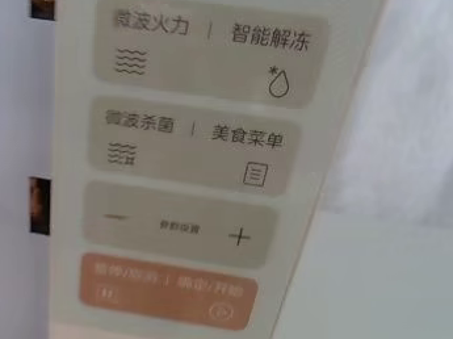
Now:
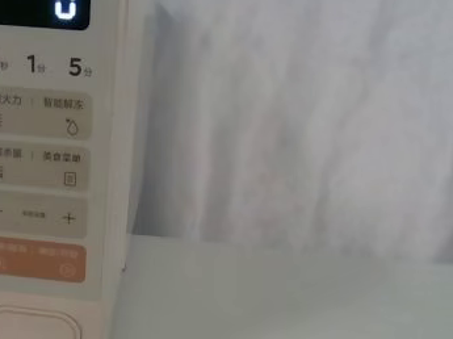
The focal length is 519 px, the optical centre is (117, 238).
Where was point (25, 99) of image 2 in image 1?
[197, 25]
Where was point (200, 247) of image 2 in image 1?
[316, 220]
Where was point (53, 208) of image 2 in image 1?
[215, 219]
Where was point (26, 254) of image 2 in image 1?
[157, 284]
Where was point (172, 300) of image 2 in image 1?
[299, 302]
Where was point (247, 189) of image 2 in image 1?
[368, 142]
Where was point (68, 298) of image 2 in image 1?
out of view
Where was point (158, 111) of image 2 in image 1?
hidden
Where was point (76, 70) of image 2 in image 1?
out of view
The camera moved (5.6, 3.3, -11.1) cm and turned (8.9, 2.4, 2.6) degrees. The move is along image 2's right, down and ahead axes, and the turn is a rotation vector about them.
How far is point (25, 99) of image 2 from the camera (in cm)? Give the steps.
In image 1: (197, 25)
Lens distortion: small
With the camera's turn undone = (197, 25) rotated by (-8.9, -2.4, -2.6) degrees = (164, 112)
Disparity in x = 164 - 25 = 139 px
Pixels from centre = 164 - 117 = 47 px
Depth = (focal length × move right - pixels from centre × move ahead) / disparity = (519 × 5.6 - 47 × (-11.1)) / 139 = (2906.4 - (-521.7)) / 139 = 3428.1 / 139 = 24.7 cm
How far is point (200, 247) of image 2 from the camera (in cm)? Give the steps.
In image 1: (316, 220)
Lens distortion: small
With the camera's turn undone = (316, 220) rotated by (-8.9, -2.4, -2.6) degrees = (293, 292)
Disparity in x = 293 - 200 = 93 px
Pixels from centre = 293 - 117 = 176 px
Depth = (focal length × move right - pixels from centre × move ahead) / disparity = (519 × 5.6 - 176 × (-11.1)) / 93 = (2906.4 - (-1953.6)) / 93 = 4860 / 93 = 52.3 cm
